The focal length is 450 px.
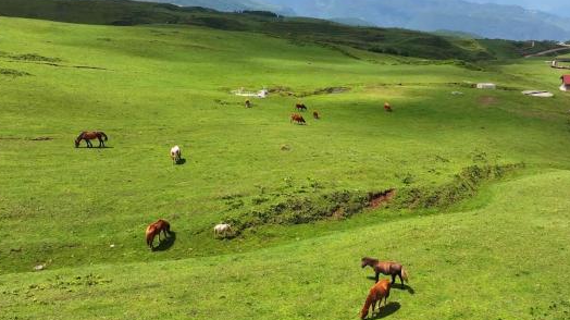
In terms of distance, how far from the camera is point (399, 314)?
68.3 ft

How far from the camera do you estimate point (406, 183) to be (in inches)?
1577

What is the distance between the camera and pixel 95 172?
38.4 metres

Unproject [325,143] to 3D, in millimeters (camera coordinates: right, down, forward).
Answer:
(4472, -1825, 49162)

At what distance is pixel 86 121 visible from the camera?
51.1 meters

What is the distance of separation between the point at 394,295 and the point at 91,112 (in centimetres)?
4386

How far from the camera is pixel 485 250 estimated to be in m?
26.9

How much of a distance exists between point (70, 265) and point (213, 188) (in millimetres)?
12336

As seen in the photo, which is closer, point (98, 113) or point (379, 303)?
point (379, 303)

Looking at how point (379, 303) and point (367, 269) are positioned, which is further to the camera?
point (367, 269)

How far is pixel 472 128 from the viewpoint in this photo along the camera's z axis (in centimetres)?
5890

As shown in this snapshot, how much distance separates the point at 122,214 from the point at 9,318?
12.7 m

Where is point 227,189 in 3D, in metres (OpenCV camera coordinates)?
(-4.63, 2.45, 36.90)

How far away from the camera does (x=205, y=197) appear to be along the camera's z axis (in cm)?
3567

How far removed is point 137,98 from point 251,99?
53.7ft

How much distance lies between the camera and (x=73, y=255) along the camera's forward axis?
95.3 feet

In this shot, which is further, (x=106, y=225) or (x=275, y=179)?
(x=275, y=179)

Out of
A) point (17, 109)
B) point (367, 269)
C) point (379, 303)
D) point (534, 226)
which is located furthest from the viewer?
point (17, 109)

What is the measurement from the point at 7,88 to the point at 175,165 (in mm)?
28814

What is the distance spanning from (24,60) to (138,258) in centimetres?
5545

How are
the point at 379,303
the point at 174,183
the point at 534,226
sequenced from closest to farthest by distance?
the point at 379,303 < the point at 534,226 < the point at 174,183

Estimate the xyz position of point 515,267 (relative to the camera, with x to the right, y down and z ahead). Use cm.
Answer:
(1309, 609, 2492)

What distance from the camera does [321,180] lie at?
39392 millimetres
